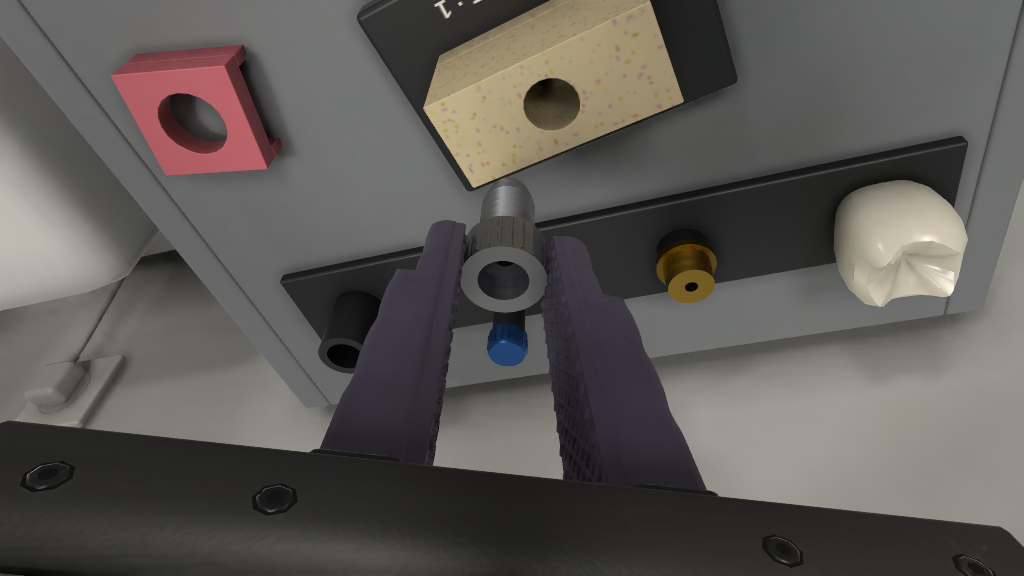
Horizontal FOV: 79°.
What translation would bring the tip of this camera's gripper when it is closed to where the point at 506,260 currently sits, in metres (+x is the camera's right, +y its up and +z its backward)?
(0.001, 0.000, 0.014)

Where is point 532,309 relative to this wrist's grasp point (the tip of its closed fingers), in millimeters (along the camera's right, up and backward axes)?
(15, -22, -183)

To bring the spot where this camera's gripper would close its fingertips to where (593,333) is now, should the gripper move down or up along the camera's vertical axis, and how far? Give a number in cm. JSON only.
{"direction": "down", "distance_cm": 1.9}

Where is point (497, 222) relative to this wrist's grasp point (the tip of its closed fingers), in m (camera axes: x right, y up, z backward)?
(-0.002, 0.012, 0.008)

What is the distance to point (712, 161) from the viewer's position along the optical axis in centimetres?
32.4

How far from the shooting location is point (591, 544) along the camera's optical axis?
0.230 ft

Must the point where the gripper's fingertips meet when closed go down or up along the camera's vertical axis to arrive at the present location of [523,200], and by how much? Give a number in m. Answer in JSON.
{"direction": "up", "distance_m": 0.022}

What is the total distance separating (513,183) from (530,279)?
4.5 cm

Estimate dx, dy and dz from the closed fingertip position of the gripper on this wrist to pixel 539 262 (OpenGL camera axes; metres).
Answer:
(0.011, -0.001, 0.014)

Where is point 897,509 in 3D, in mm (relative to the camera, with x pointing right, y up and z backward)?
(204, -117, -332)

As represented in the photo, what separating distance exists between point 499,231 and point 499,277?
2.3 centimetres

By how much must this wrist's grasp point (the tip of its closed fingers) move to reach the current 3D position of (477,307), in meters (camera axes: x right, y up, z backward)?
(-0.019, -0.021, -0.184)

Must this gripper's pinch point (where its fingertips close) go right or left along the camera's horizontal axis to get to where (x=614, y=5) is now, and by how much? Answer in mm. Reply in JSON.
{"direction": "right", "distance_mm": 39}

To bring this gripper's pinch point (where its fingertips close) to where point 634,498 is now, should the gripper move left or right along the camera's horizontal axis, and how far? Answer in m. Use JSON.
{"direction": "right", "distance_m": 0.018}

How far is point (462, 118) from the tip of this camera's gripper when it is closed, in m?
0.068

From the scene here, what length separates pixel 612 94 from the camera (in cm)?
23.2

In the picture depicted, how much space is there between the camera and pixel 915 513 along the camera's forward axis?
1.077 ft

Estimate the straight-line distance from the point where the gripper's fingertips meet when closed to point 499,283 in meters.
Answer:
0.008

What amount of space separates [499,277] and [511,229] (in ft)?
0.075

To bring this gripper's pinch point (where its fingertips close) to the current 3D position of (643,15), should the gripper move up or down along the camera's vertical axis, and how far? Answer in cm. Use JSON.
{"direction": "up", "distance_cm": 8.4}
